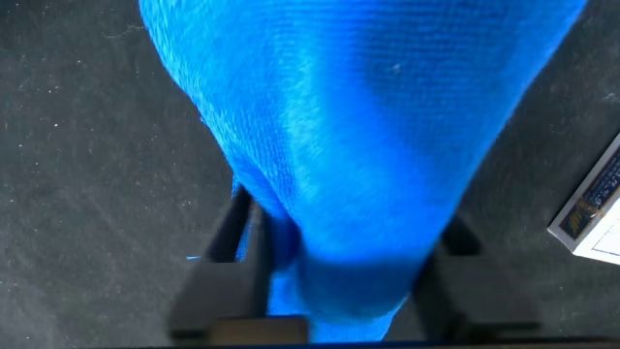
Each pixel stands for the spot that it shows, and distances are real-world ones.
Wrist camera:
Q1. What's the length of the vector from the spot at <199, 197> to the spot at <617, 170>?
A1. approximately 176 mm

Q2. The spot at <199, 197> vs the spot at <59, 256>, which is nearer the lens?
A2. the spot at <199, 197>

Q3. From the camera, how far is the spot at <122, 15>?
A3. approximately 114 mm

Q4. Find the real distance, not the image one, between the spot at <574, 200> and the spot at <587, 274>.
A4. approximately 48 mm

